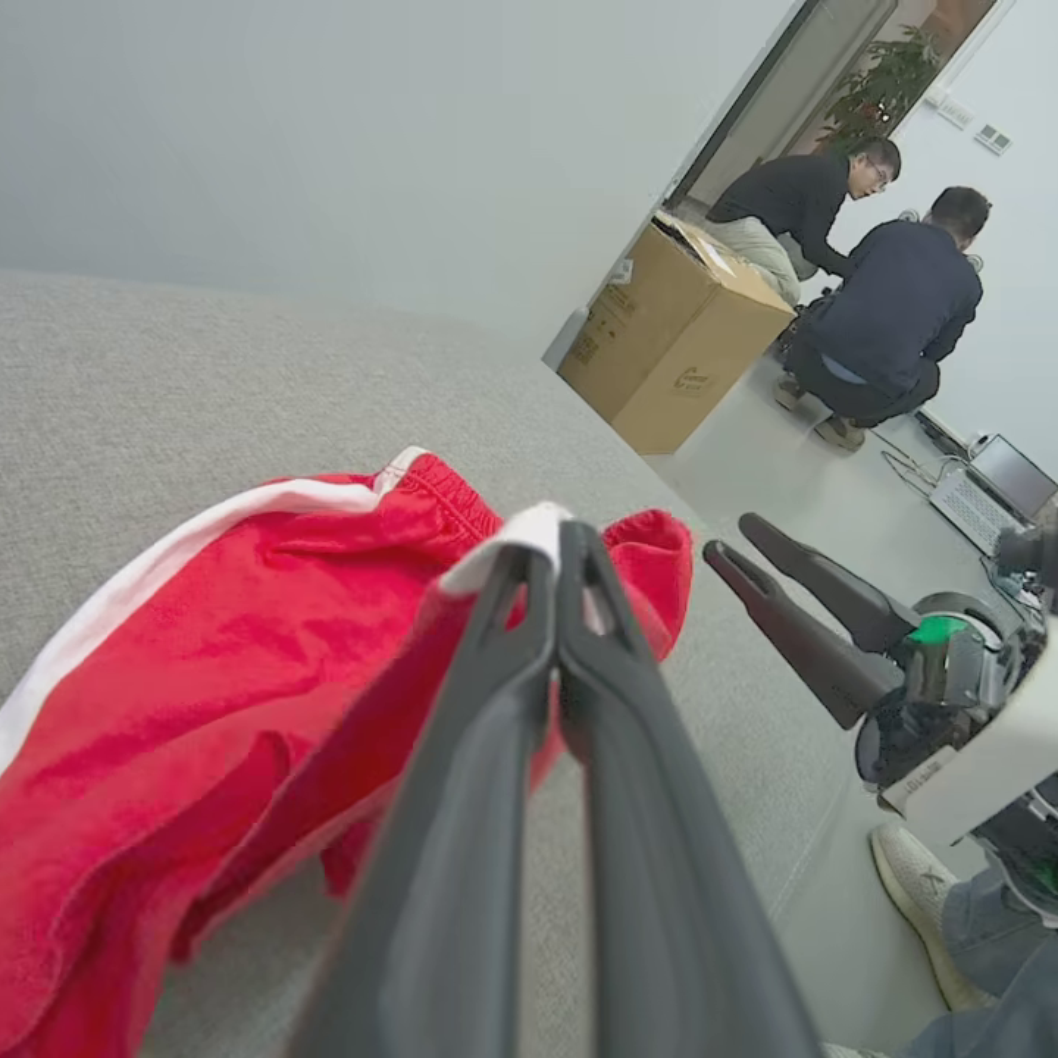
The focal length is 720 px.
Input: Which way along the image's horizontal axis does the cardboard box at 678,332 need to go to meet the cloth at 886,325? Reply with left or right.
Output: Right
Input: Is the cardboard box at 678,332 a place that the garment at 788,193 reaches by moving closer to the camera or farther from the camera?
Output: Closer
Input: To reach where the cardboard box at 678,332 sits, must the cloth at 886,325 move closer to the camera or farther from the camera?
Output: Closer
Input: To sit in the horizontal centre of the image, should the garment at 788,193 move right or left?
Output: Left
